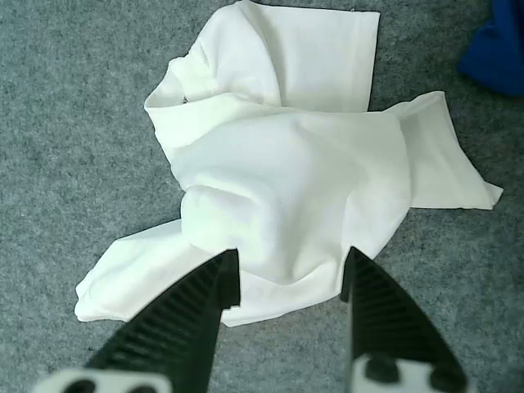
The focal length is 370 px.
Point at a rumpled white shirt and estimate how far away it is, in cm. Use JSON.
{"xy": [286, 171], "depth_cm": 19.5}
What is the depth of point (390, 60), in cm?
23.9
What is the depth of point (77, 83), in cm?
28.6
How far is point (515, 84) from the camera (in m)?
0.217
